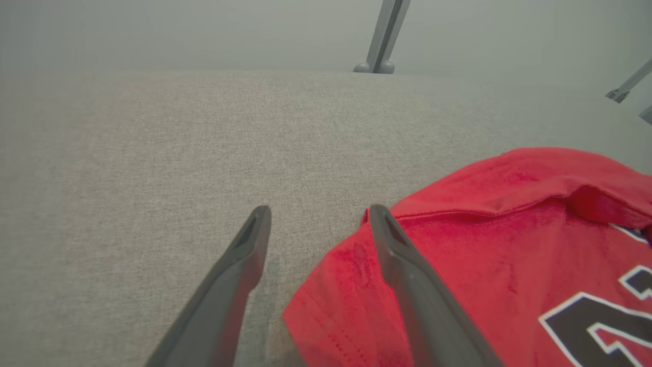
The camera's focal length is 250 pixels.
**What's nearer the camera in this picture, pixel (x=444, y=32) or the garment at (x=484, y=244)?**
the garment at (x=484, y=244)

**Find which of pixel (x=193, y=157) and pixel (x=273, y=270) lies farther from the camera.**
pixel (x=193, y=157)

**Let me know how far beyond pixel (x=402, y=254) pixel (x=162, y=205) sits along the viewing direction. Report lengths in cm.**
around 8.3 centimetres

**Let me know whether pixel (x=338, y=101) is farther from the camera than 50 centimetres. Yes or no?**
no

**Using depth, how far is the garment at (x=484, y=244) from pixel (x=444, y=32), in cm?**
around 64.1 centimetres

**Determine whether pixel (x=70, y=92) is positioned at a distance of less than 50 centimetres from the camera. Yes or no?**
yes

